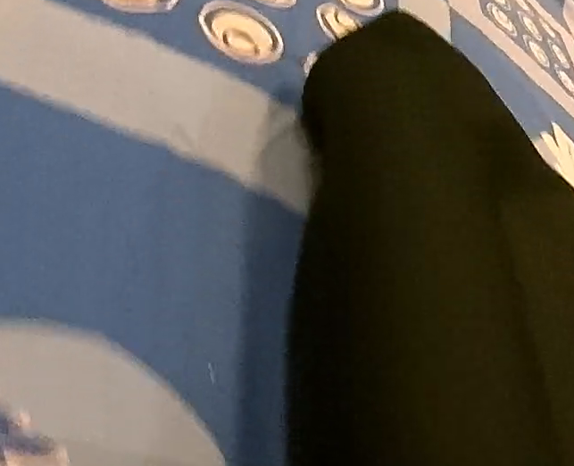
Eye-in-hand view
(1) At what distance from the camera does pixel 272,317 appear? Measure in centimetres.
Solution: Approximately 13.7 cm.
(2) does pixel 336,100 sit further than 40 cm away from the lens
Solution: Nope.
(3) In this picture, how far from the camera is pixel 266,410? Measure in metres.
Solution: Approximately 0.122 m.
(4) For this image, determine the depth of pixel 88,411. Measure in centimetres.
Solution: Approximately 10.2 cm.
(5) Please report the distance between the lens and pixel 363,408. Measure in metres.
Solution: Approximately 0.104 m.
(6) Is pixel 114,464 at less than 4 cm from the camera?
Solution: Nope.
